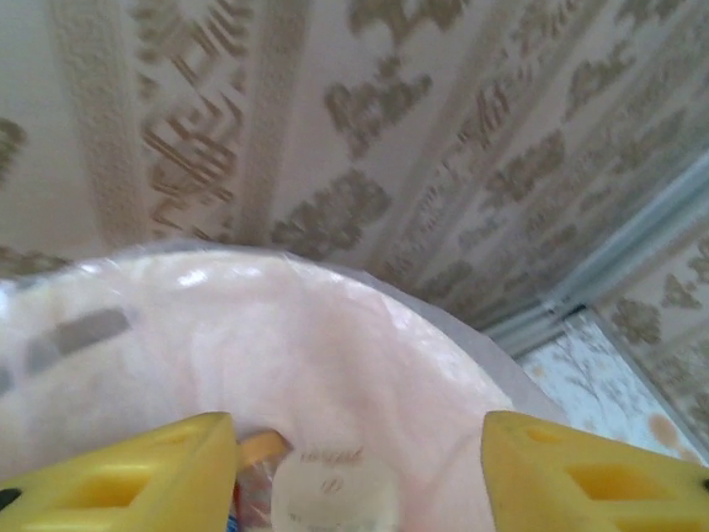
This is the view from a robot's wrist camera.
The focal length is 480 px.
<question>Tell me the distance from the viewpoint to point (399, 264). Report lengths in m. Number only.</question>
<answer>0.332</answer>
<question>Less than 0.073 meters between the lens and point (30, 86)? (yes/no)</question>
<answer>No.</answer>
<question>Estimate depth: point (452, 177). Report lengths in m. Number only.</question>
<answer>0.265</answer>
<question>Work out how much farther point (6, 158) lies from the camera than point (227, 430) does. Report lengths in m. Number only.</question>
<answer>0.043</answer>
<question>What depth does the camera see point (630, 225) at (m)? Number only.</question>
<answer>0.565</answer>
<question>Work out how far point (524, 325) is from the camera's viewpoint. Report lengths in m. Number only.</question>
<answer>0.632</answer>
